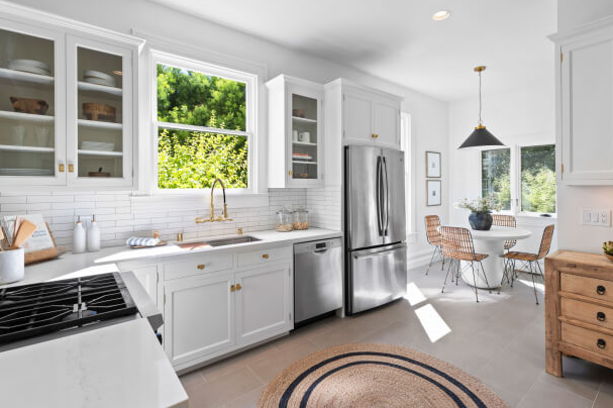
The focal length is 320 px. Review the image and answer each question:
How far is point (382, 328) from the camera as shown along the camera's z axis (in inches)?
125

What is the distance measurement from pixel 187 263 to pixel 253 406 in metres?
1.07

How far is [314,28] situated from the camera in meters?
3.25

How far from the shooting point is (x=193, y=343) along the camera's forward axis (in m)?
2.51

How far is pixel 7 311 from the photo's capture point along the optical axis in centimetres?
135

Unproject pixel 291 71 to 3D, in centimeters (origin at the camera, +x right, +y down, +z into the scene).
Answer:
(-17, -155, 373)

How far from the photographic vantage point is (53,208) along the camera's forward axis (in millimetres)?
2476

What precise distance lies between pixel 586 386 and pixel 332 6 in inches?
139

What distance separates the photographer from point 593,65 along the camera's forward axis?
2.15 metres

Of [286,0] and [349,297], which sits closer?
[286,0]

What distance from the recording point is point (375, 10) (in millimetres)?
2894

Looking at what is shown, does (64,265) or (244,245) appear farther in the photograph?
(244,245)

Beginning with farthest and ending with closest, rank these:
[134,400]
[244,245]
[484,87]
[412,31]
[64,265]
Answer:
1. [484,87]
2. [412,31]
3. [244,245]
4. [64,265]
5. [134,400]

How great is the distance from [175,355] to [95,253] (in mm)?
937

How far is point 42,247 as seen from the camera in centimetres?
220

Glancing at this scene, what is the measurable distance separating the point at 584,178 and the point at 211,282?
2873mm

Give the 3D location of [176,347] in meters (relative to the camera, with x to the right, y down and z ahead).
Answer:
(-0.93, 1.04, 2.44)

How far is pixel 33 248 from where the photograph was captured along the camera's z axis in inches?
85.3

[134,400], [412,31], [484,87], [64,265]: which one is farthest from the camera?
[484,87]

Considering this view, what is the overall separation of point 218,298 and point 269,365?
0.66 m

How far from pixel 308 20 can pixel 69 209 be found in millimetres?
2617

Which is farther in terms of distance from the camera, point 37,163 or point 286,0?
point 286,0

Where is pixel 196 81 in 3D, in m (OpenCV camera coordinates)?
(-1.07, -1.20, 3.19)
